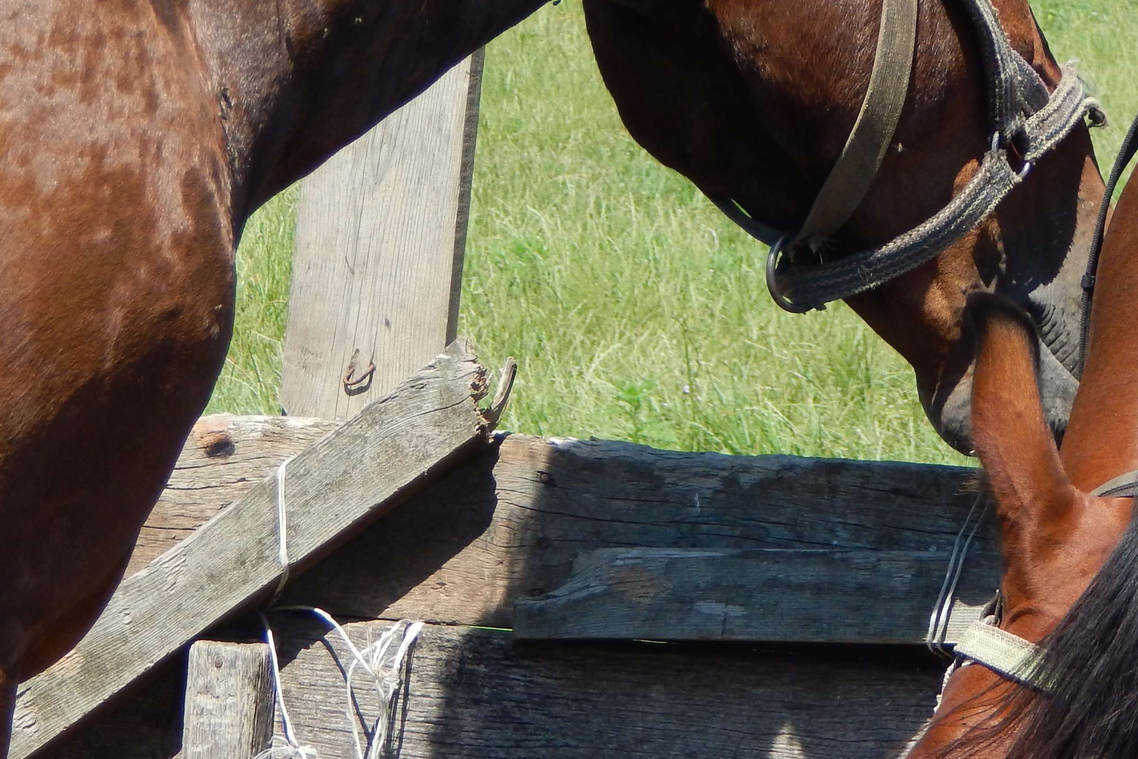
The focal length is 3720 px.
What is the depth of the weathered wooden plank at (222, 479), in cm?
560.2
